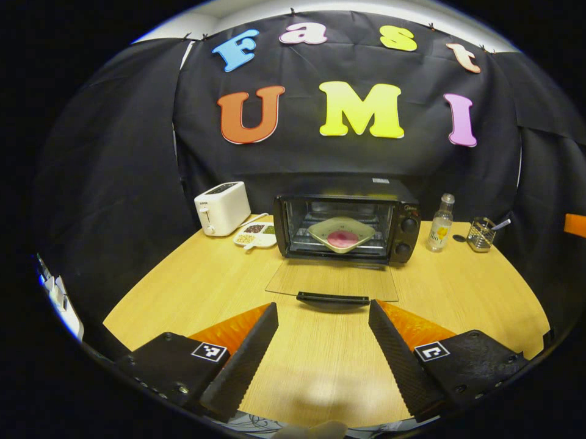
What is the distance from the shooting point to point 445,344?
0.053 meters

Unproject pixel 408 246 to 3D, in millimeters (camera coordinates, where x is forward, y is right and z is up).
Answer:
(372, 252, -69)

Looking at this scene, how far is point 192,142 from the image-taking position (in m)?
0.755

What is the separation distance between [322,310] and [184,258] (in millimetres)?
442

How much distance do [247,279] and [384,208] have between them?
39.2cm

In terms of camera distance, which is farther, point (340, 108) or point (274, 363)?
point (340, 108)

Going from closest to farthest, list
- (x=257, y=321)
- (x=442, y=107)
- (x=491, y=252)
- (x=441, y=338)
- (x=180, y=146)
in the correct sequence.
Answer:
(x=441, y=338) < (x=257, y=321) < (x=491, y=252) < (x=442, y=107) < (x=180, y=146)

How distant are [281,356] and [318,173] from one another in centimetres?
69.7

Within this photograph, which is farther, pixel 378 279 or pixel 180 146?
pixel 180 146

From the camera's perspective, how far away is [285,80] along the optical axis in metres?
0.629

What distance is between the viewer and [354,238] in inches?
17.80

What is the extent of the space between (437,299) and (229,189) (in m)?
0.692

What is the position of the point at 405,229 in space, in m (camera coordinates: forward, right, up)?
(0.355, 0.232, -0.023)

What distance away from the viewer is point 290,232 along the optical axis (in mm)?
484

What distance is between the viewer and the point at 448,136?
1.766 feet

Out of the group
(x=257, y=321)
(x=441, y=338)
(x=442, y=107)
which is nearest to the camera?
(x=441, y=338)

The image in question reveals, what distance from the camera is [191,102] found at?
2.213ft

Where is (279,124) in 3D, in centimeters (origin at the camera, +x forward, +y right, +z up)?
(71.5, -6.9, 44.0)

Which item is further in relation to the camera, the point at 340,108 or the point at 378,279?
the point at 340,108

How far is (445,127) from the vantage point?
528 millimetres

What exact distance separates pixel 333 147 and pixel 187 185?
0.697 meters

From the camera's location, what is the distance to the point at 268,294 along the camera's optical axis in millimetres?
386

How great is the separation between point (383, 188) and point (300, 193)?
0.669 feet
